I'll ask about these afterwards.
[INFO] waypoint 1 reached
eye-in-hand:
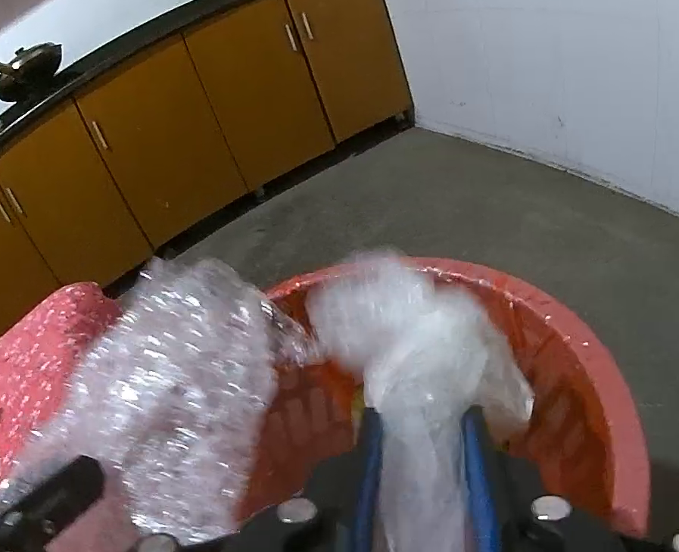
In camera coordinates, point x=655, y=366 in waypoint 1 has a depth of 65.6 centimeters.
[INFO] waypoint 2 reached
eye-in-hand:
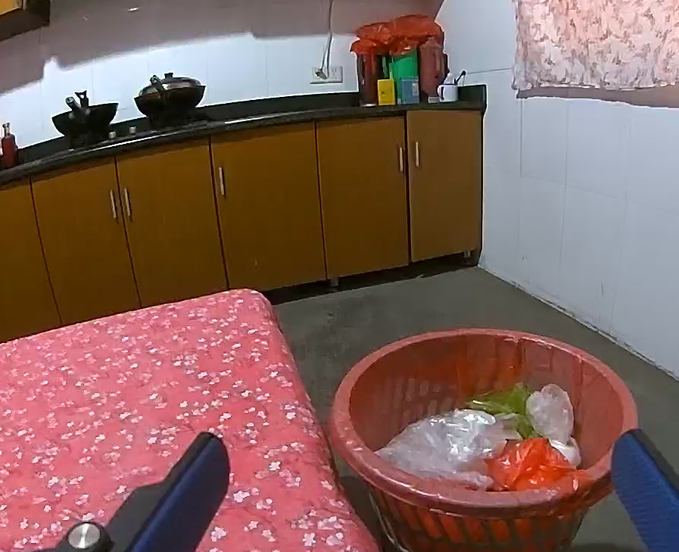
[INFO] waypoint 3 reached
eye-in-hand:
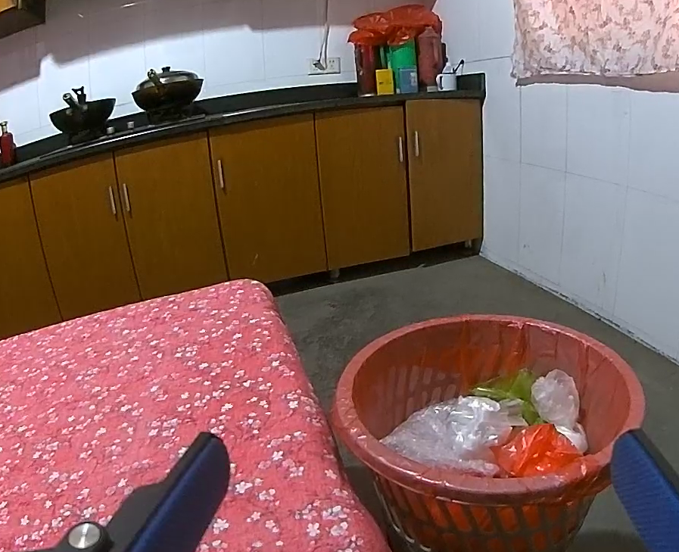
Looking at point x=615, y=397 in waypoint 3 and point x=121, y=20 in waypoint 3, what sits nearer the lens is point x=615, y=397 in waypoint 3.
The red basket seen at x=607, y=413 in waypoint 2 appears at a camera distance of 37.4 centimeters.
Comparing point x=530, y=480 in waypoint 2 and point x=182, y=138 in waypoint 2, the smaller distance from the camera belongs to point x=530, y=480 in waypoint 2.
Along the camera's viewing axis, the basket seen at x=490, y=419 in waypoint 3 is 36.6 centimeters out.
